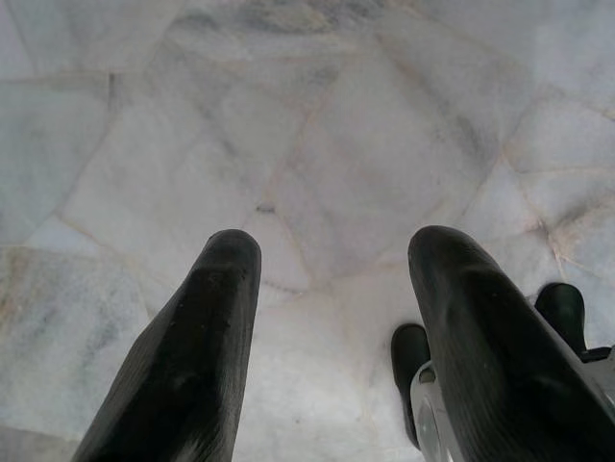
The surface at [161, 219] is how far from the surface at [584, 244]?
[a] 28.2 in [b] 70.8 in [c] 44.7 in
[a]
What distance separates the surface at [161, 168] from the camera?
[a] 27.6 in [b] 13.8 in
[a]
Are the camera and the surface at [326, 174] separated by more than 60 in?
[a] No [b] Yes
[a]
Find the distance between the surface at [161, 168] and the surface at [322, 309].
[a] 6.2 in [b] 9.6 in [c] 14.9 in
[c]
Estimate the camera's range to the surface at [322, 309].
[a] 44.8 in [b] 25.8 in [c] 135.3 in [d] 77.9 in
[b]
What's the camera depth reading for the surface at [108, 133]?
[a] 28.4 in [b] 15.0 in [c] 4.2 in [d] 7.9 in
[a]
